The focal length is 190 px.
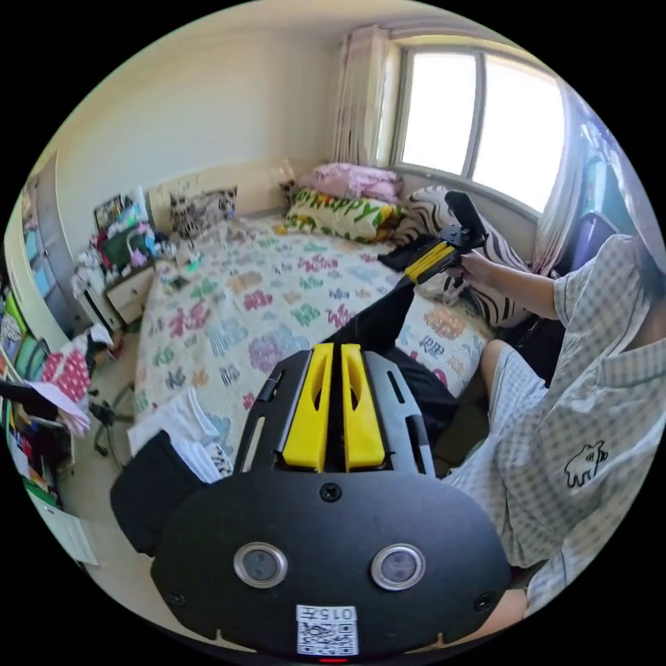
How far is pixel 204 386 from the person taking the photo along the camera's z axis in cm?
62.3

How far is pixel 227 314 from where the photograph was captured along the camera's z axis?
87.4 centimetres

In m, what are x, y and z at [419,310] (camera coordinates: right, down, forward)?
(0.439, -0.153, 0.968)

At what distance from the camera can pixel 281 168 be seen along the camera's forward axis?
186.4 centimetres

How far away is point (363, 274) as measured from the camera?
3.795 feet

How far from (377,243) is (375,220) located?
21.1cm

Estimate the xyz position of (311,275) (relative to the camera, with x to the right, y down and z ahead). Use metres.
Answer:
(-0.148, -0.376, 1.111)

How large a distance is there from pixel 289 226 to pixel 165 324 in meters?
1.37

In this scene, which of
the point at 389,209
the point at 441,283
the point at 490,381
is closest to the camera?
the point at 490,381

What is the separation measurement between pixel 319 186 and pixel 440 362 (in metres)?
1.96

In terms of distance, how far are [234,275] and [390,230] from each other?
1.39m

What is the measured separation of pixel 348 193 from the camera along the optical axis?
143.5 centimetres

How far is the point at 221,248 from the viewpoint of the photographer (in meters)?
1.45

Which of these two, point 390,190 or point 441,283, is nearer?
point 441,283

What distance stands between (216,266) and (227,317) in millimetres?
683

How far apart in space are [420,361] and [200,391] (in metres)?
0.86

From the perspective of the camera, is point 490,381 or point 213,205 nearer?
point 490,381

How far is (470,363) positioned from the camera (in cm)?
77.7

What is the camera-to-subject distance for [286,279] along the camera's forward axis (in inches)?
42.59

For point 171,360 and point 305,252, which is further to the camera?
point 305,252

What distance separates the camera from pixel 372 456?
0.06 m

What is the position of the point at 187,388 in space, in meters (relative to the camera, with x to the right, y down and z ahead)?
(-0.571, 0.187, 0.608)

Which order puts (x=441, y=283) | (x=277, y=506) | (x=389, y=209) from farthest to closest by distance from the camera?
(x=389, y=209), (x=441, y=283), (x=277, y=506)
